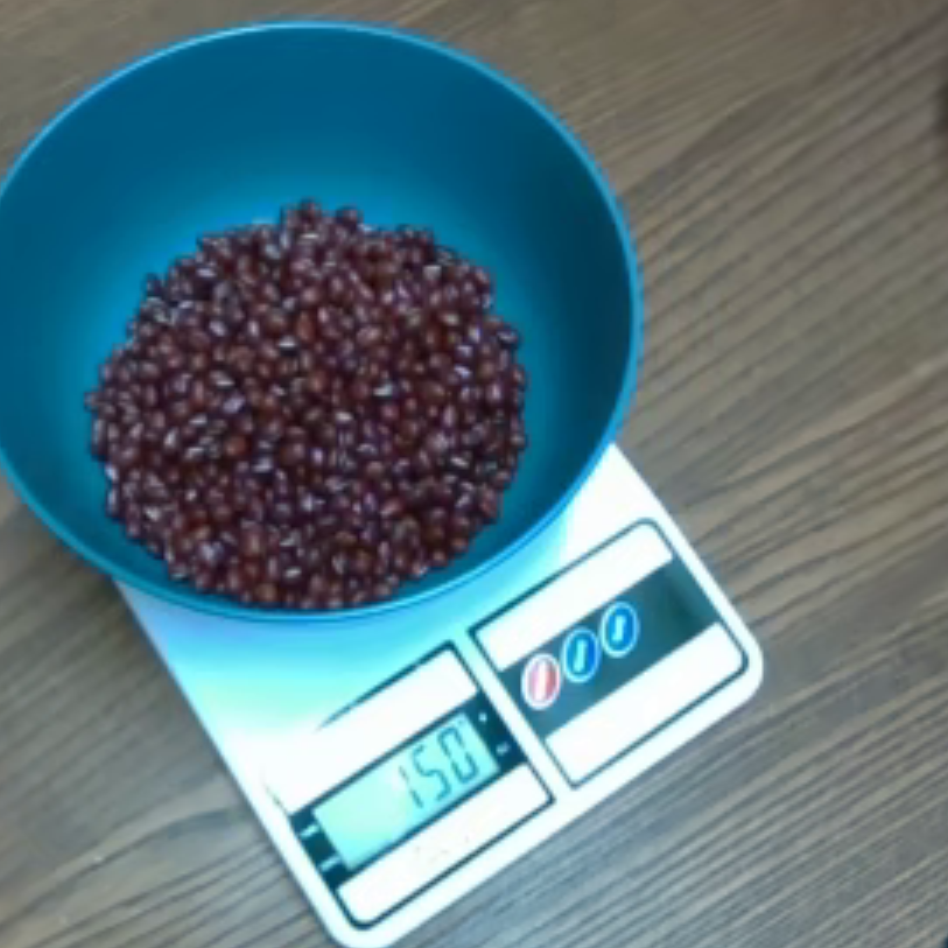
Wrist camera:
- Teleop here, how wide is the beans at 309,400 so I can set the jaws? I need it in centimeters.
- 12.6 cm
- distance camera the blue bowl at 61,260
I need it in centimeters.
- 31.3 cm
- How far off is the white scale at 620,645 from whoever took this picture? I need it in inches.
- 13.4 in
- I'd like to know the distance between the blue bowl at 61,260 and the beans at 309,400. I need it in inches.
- 3.1 in
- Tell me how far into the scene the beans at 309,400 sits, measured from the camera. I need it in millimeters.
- 321 mm
